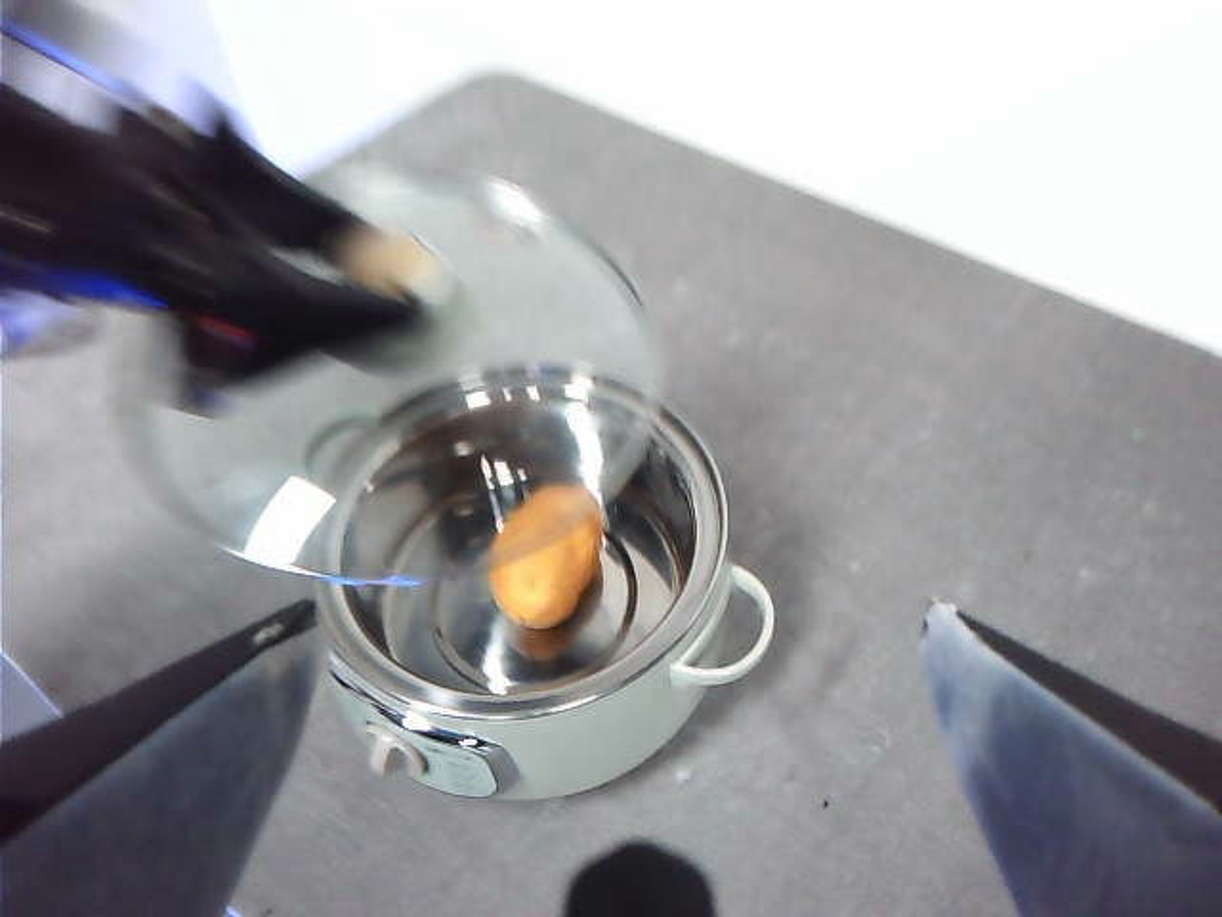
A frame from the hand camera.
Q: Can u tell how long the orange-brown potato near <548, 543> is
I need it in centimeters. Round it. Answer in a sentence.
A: The true length of the orange-brown potato near <548, 543>, not its pixel size, is 9 centimetres.
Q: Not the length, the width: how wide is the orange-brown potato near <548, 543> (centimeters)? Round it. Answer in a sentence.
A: To grasp the orange-brown potato near <548, 543>, the gripper must open about 6 centimetres.
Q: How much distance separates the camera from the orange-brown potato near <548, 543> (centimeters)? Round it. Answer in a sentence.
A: From the lens, the orange-brown potato near <548, 543> is about 51 centimetres away.
